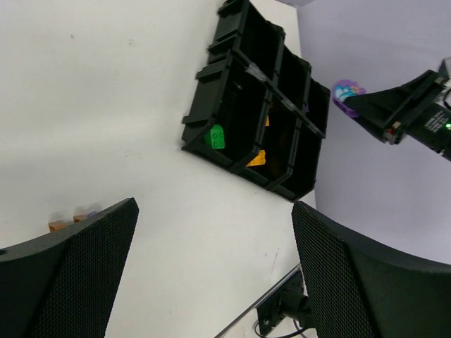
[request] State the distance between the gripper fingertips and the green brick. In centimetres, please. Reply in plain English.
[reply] My estimate: 36.9 cm.
